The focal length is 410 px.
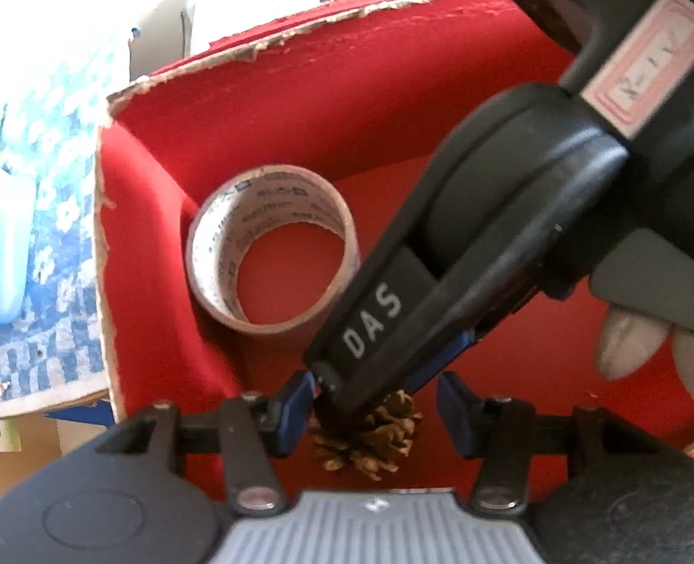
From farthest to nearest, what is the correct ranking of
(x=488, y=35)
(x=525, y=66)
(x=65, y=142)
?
(x=65, y=142), (x=525, y=66), (x=488, y=35)

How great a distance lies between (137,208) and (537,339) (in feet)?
0.656

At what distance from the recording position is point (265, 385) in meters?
0.209

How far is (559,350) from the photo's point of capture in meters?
0.194

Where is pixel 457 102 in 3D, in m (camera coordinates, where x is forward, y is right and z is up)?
(0.186, 0.055, 0.091)

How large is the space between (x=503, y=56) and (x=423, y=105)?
0.047 meters

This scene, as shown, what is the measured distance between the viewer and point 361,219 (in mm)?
228

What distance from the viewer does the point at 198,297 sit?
0.172m

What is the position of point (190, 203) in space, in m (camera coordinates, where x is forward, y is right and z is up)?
(0.196, -0.082, 0.040)

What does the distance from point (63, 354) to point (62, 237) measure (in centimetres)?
9.8

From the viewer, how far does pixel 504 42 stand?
0.148 metres

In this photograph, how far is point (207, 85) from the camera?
5.32 inches

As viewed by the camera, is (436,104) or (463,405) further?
(436,104)

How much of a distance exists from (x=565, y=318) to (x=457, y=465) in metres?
0.098

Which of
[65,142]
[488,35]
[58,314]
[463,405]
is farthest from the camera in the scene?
[65,142]

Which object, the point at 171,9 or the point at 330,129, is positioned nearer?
the point at 330,129

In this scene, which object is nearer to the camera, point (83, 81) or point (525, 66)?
point (525, 66)

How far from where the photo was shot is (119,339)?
108 millimetres

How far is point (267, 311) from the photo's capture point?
0.222 metres

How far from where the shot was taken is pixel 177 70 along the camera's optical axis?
12.4cm

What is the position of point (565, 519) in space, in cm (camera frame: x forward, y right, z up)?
(4.8, 3.3, -3.7)

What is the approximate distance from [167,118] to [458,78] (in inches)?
5.14

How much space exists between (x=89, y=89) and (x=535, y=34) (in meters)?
0.407
